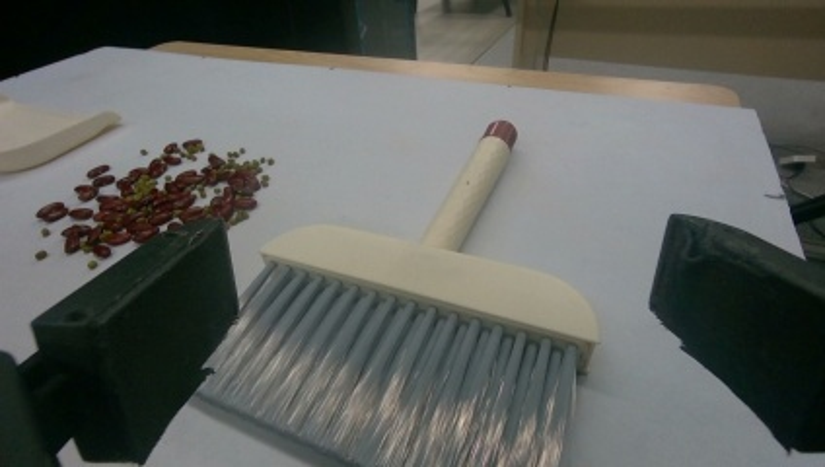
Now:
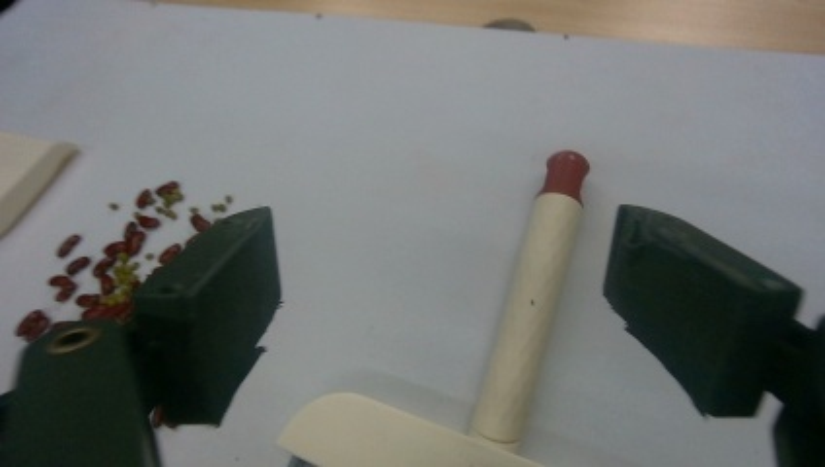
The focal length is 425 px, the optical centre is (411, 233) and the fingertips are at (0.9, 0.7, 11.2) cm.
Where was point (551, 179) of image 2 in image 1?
[489, 132]
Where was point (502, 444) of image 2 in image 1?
[443, 248]
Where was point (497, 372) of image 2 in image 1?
[439, 218]
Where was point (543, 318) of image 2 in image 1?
[476, 191]
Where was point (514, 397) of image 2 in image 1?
[448, 227]
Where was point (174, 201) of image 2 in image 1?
[196, 151]
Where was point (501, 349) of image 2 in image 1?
[443, 207]
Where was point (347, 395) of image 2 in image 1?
[322, 226]
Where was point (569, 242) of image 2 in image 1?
[499, 162]
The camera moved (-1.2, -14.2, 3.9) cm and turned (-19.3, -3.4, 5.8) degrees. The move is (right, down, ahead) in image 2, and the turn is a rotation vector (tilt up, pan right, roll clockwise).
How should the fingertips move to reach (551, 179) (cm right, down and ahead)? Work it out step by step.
Match in image 1: (489, 132)
Lens distortion: small
With the camera's turn undone = (489, 132) rotated by (19.3, 3.4, -5.8) degrees = (510, -53)
Shift in y = -53 - 179 = -232 px
Pixels from centre = -53 - 233 = -286 px
Depth = (focal length * move down - pixels from centre * move ahead) / shift = (425 * (-14.2) - (-286) * 3.9) / (-232) = (-6035 - (-1115.4)) / (-232) = -4919.6 / (-232) = 21.2 cm
Right of the camera = (x - centre x) * depth / focal length = (551 - 411) * 21.2 / 425 = 7.0 cm
Down from the camera = (y - centre y) * depth / focal length = (179 - 233) * 21.2 / 425 = -2.7 cm
Offset = (right, down, depth) - fingertips = (7.0, -2.7, 21.2) - (0.9, 0.7, 11.2) = (6.1, -3.4, 10.0) cm
Between the fingers? no
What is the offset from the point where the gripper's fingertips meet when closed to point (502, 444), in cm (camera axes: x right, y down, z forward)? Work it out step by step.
Match in image 1: (443, 248)
Lens distortion: small
With the camera's turn undone = (443, 248) rotated by (19.3, 3.4, -5.8) degrees = (465, 96)
Shift in y = 96 - 444 = -348 px
Pixels from centre = 96 - 233 = -137 px
Depth = (focal length * move down - pixels from centre * move ahead) / shift = (425 * (-14.2) - (-137) * 3.9) / (-348) = (-6035 - (-534.3)) / (-348) = -5500.7 / (-348) = 15.8 cm
Right of the camera = (x - centre x) * depth / focal length = (502 - 411) * 15.8 / 425 = 3.4 cm
Down from the camera = (y - centre y) * depth / focal length = (444 - 233) * 15.8 / 425 = 7.8 cm
Offset = (right, down, depth) - fingertips = (3.4, 7.8, 15.8) - (0.9, 0.7, 11.2) = (2.5, 7.1, 4.6) cm
Between the fingers? no
